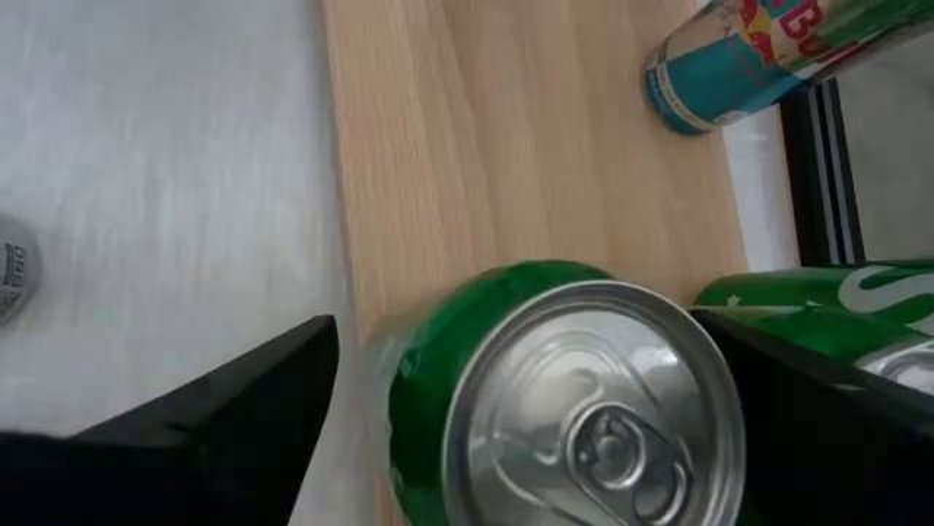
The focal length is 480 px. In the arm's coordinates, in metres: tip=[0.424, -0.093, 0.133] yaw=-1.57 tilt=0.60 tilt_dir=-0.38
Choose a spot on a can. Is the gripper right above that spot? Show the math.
Can: at (559, 421)
Spot straight below the gripper: (511, 344)
Gap right in the image: about -0.005 m (as if seen from straight overhead; perspective puts the point's pixel right of the landing spot)
Gap up in the image: about -0.013 m
Image right, in the arm's axes = (cos(yaw), sin(yaw)) = (cos(-1.57), sin(-1.57)) = (0.001, -1.000)
Image up, in the arm's axes = (-sin(yaw), cos(yaw)) = (1.000, 0.001)
Move = gap right * image right + gap up * image up = -0.005 * (0.001, -1.000) + (-0.013) * (1.000, 0.001) = (-0.013, 0.005) m
Target = tip + move = (0.424, -0.093) + (-0.013, 0.005) = (0.411, -0.088) m
Length of the move = sqrt((-0.013)^2 + 0.005^2) = 0.014 m
Lined up (within 0.02 m)? 0.014 < 0.02, so yes
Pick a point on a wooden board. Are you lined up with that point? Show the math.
Wooden board: at (514, 161)
Spot straight below the gripper: (511, 344)
Gap right in the image: about 0.031 m
Gap up in the image: about 0.083 m
Image right, in the arm's axes = (cos(yaw), sin(yaw)) = (cos(-1.57), sin(-1.57)) = (0.001, -1.000)
Image up, in the arm's axes = (-sin(yaw), cos(yaw)) = (1.000, 0.001)
Move = gap right * image right + gap up * image up = 0.031 * (0.001, -1.000) + 0.083 * (1.000, 0.001) = (0.083, -0.031) m
Target = tip + move = (0.424, -0.093) + (0.083, -0.031) = (0.507, -0.124) m
Length of the move = sqrt(0.083^2 + (-0.031)^2) = 0.089 m
Lined up (within 0.02 m)? 0.089 >= 0.02, so no
